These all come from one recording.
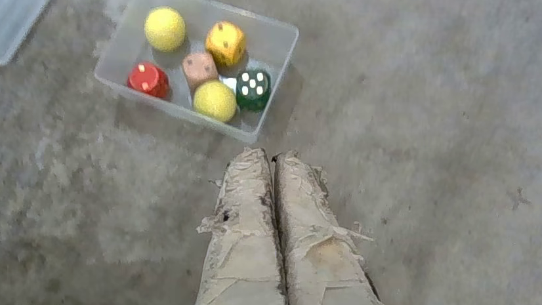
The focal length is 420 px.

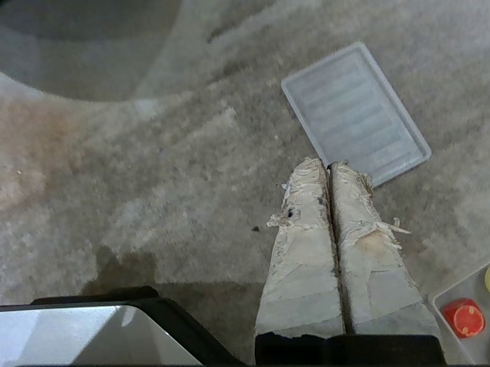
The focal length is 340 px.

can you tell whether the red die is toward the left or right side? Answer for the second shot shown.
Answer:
Right.
